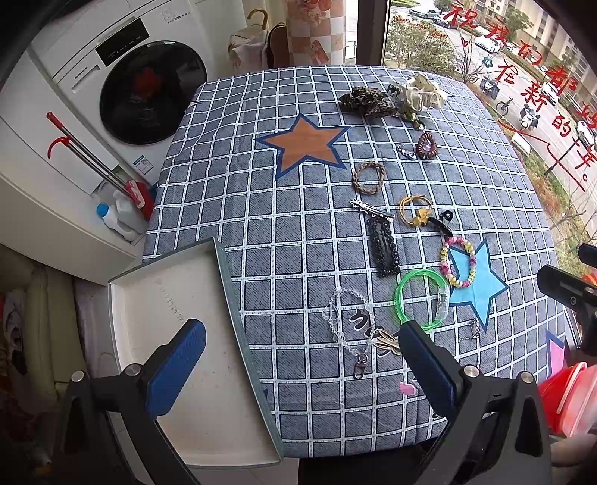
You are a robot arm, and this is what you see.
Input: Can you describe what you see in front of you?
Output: I see a table with a checked cloth holding bracelets, hair ties and other small accessories, with an empty tray beside it, a front-loading machine behind and a window onto a street.
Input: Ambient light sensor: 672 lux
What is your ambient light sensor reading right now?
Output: My ambient light sensor reads 672 lux.
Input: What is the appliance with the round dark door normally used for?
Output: It is normally used for doing laundry.
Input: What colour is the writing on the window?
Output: The writing on the window is red.
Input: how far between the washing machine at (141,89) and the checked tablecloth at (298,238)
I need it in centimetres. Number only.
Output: 98
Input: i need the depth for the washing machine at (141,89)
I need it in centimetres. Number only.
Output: 59
